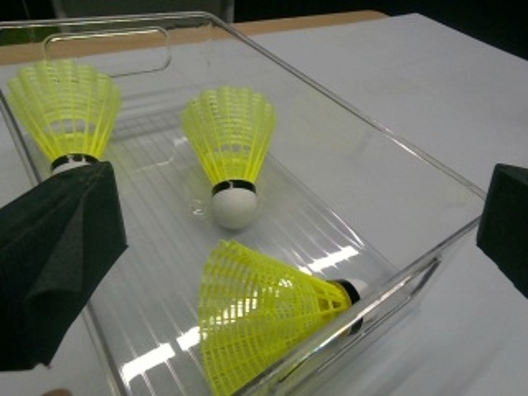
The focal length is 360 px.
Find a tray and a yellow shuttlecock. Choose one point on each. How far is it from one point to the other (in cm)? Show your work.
Tray: at (370, 212), depth ≈ 22.3 cm
Yellow shuttlecock: at (63, 98), depth ≈ 21.1 cm
Gap in the image plane ≈ 19.7 cm
Depth gap = 22.3 - 21.1 = 1.2 cm
Total distance = √(gap in the image plane² + depth gap²) = √(19.7² + 1.2²) = 19.7 cm
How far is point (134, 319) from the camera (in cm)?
16.9
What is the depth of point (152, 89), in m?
0.298
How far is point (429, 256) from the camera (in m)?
0.127
